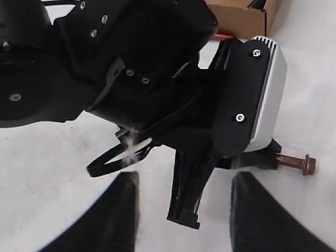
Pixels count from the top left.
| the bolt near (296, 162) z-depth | 347 mm |
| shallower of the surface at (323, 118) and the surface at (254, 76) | the surface at (254, 76) |
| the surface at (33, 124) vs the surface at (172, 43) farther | the surface at (33, 124) |
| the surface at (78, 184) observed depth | 396 mm |
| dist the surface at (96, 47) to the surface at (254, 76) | 87 mm |
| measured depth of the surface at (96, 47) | 184 mm |
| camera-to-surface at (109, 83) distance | 203 mm |
